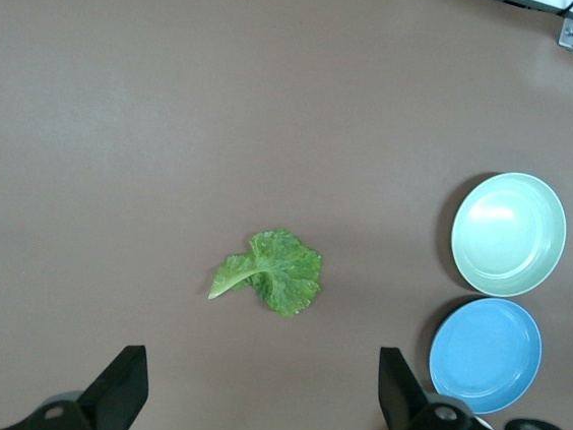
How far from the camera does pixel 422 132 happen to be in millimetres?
612

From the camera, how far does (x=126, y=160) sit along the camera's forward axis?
559 millimetres

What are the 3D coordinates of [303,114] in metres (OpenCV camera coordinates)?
(0.025, -0.149, 0.585)

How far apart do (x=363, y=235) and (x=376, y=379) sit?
0.242m

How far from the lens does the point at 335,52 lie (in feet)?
1.913

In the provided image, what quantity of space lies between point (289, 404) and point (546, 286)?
47.8cm

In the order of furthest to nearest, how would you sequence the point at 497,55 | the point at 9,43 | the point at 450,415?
the point at 497,55, the point at 9,43, the point at 450,415

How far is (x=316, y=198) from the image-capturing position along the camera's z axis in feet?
1.970

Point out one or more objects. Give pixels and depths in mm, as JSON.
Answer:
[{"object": "lettuce", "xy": [269, 281], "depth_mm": 584}, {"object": "mint plate", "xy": [508, 233], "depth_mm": 638}, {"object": "blue plate", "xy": [485, 355], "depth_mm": 652}]

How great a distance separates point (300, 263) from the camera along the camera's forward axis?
0.591 metres

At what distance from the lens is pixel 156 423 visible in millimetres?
601

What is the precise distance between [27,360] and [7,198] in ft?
0.774

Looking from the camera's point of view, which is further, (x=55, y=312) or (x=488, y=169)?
(x=488, y=169)

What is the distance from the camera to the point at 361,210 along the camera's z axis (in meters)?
0.611

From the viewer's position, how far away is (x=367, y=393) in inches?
25.25

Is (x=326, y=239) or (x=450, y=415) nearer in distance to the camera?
(x=450, y=415)

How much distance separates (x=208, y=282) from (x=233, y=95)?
0.910 feet

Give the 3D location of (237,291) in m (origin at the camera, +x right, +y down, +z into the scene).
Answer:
(-0.075, 0.116, 0.598)
